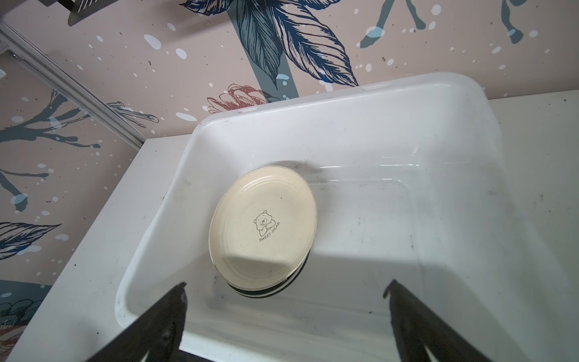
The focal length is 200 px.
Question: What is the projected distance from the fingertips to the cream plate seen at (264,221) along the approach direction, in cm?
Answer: 22.2

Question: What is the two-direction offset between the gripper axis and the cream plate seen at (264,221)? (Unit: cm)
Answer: left 3.9, down 13.5

